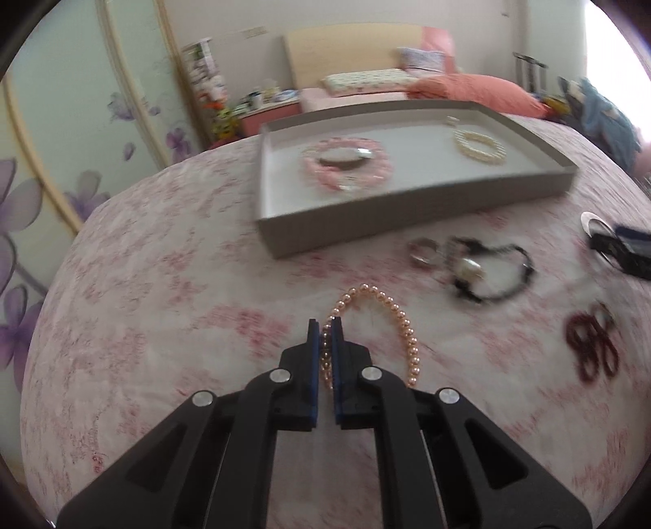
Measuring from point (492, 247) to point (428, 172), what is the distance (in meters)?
0.099

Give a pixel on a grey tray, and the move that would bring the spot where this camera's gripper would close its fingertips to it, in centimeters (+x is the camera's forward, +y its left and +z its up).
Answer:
(407, 203), offset (1.6, -5.2, 7.3)

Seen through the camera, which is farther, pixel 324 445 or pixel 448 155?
pixel 448 155

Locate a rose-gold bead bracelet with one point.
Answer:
[390,313]

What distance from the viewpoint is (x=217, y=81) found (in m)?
1.400

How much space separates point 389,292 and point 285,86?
2.188 m

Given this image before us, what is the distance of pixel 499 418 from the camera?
0.081 metres

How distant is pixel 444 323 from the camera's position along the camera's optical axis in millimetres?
120

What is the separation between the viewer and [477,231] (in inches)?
6.10

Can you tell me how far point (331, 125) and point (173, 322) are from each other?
0.282 meters

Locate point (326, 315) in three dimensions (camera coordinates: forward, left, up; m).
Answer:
(0.135, -0.001, -0.027)

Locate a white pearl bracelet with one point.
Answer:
[480, 147]

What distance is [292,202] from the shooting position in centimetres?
20.2

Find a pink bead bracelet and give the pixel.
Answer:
[346, 167]

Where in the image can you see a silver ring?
(423, 250)

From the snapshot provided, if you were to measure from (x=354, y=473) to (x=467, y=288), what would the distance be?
11.2 cm

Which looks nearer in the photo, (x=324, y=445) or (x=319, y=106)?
(x=324, y=445)

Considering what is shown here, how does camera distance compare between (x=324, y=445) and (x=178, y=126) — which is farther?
(x=178, y=126)

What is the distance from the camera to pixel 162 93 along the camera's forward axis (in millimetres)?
1110

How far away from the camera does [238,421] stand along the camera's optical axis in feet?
0.171

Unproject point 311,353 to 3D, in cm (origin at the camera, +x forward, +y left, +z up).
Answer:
(8.7, 0.5, -3.2)

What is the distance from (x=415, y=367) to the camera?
0.108 m
